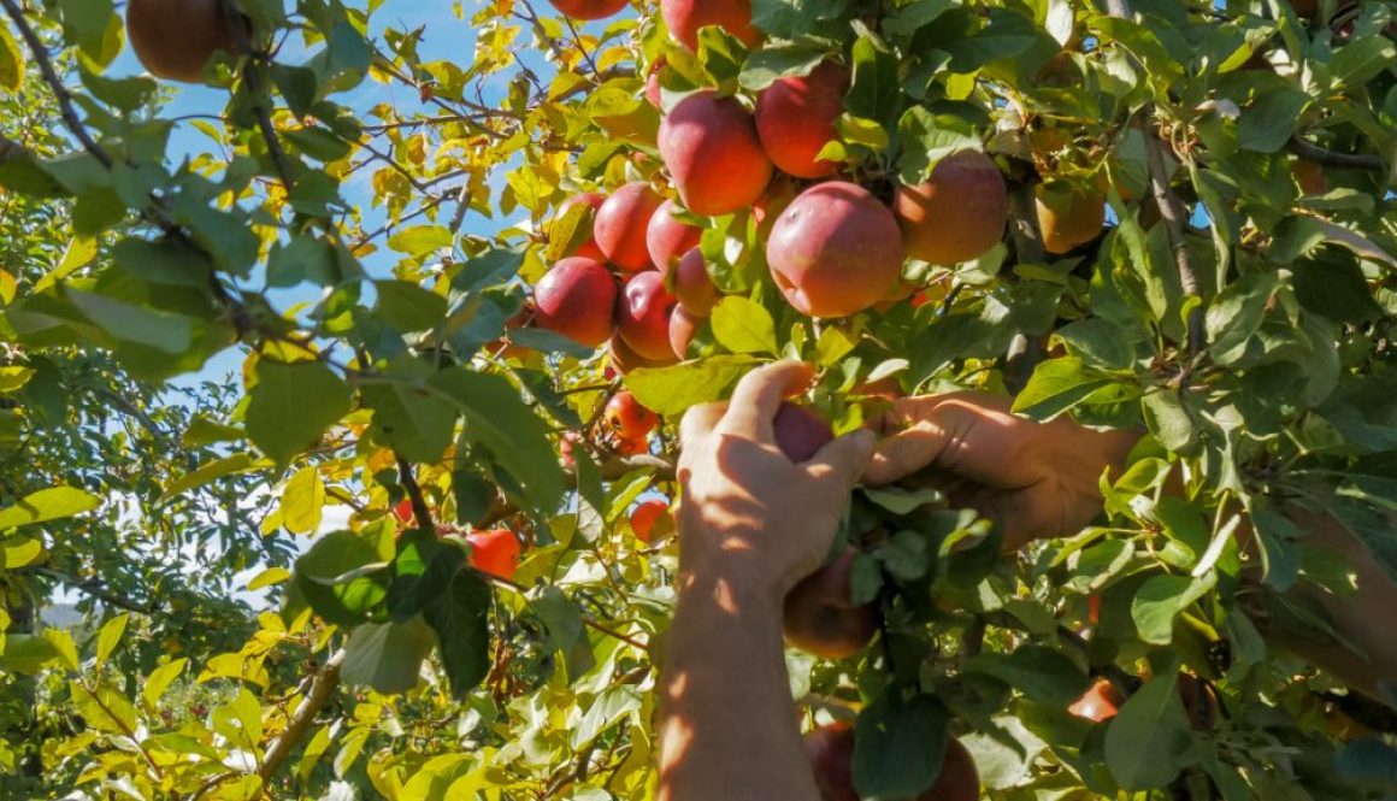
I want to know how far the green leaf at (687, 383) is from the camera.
112.8 cm
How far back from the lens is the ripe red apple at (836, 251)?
103.1 cm
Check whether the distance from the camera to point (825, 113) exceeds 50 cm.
yes
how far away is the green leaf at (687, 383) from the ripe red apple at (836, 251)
14.3 cm
